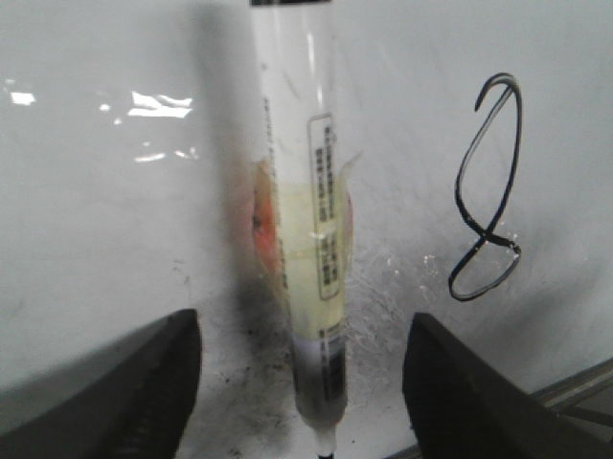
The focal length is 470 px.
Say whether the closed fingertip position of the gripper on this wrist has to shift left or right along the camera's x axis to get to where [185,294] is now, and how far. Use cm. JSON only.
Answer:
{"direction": "left", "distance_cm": 3.1}

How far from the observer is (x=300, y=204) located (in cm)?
10.3

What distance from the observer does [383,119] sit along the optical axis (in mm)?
143

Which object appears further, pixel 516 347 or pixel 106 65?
pixel 516 347

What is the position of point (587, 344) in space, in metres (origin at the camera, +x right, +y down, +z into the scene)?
(0.172, 0.082, 0.292)

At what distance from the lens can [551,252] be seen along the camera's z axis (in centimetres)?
22.8

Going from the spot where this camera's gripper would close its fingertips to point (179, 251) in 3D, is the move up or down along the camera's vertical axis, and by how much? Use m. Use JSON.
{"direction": "up", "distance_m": 0.023}

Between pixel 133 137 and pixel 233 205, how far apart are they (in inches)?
1.20

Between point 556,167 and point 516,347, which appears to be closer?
point 556,167

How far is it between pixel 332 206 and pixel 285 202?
11 millimetres

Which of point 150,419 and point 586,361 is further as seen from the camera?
point 586,361

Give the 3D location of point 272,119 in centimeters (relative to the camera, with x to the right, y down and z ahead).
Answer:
(-0.7, -1.9, 9.7)

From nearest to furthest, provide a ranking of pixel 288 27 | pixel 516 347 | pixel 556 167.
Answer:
pixel 288 27 → pixel 556 167 → pixel 516 347

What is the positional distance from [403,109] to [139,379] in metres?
0.11

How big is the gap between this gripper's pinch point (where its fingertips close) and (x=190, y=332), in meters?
0.03

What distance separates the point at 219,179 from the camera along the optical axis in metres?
0.12

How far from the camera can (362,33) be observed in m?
0.13

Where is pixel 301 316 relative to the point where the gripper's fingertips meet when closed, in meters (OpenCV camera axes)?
(-0.001, -0.007, 0.000)

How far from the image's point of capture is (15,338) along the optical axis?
105 millimetres

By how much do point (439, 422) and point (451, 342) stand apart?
15mm

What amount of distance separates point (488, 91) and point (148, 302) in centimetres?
13.0

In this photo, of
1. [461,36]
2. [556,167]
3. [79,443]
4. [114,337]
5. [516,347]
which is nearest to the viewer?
[79,443]

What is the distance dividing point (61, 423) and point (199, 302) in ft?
0.20

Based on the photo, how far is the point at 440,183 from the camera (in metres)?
0.17

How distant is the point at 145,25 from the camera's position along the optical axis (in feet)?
0.32

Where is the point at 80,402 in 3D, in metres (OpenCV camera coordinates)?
(-0.035, 0.029, 0.073)

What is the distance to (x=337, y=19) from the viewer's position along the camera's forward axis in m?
0.12
